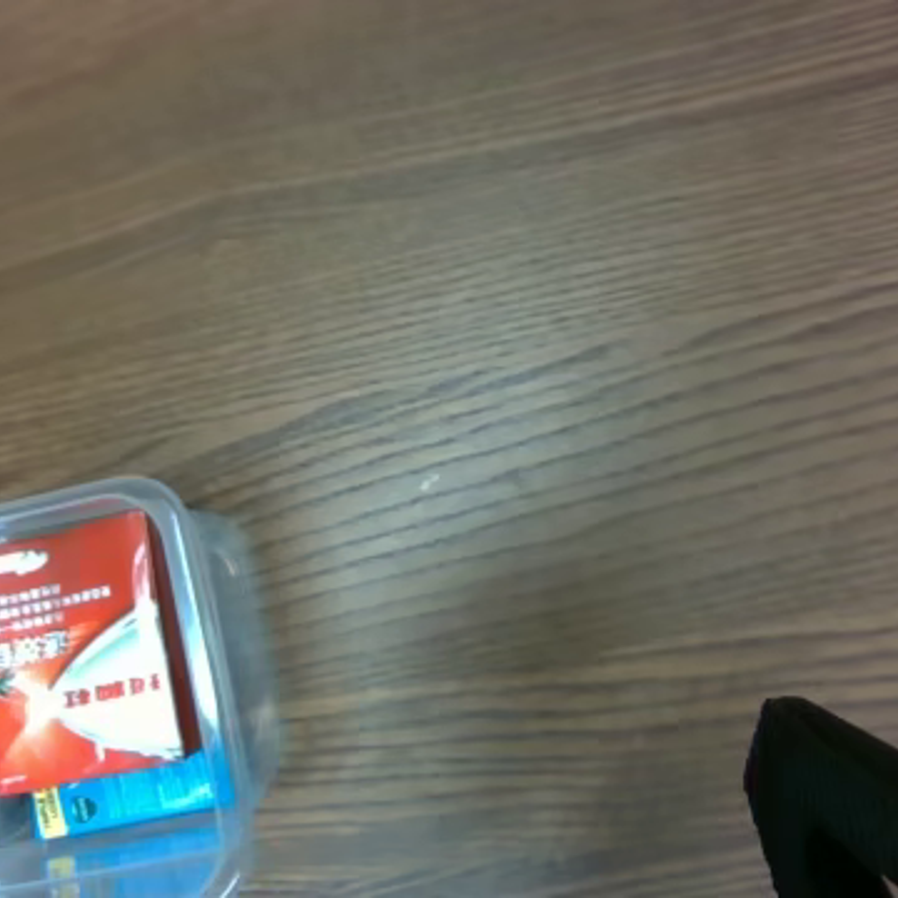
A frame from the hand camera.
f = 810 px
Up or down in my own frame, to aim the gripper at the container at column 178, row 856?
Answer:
down
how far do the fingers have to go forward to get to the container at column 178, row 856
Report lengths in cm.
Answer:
13.4 cm
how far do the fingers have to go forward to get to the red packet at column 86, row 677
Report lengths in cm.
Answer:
14.8 cm
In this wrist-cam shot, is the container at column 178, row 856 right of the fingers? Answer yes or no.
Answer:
no
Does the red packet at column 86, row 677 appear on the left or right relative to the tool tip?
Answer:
left
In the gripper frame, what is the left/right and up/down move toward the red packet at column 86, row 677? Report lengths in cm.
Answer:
left: 9.3 cm / down: 11.7 cm
